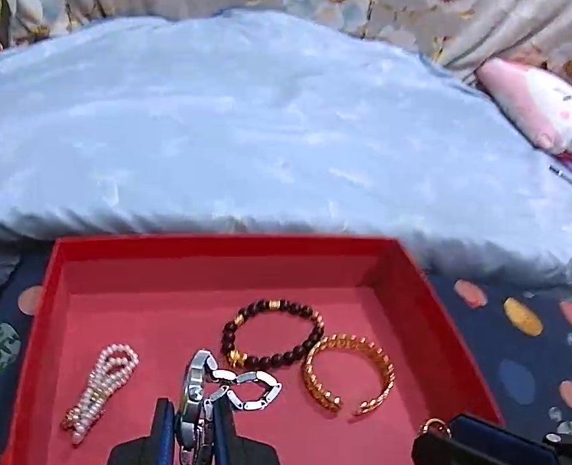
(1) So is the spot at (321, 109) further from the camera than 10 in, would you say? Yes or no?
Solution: Yes
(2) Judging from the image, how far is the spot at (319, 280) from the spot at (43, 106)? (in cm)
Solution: 37.1 cm
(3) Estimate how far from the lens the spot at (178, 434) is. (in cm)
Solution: 10.7 cm
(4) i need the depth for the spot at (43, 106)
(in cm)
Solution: 40.3 cm
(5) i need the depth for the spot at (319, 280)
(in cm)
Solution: 29.8 cm
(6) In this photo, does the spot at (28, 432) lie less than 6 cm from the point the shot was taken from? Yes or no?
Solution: No
